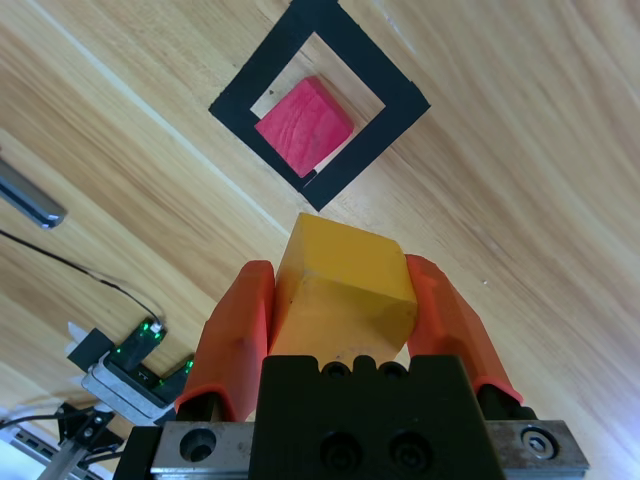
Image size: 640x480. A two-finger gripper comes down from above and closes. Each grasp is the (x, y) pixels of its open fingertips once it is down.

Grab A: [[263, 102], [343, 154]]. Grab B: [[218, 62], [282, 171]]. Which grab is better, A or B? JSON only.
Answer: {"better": "A", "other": "slips"}

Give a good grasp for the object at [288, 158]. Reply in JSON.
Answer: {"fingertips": [[275, 154], [349, 87]]}

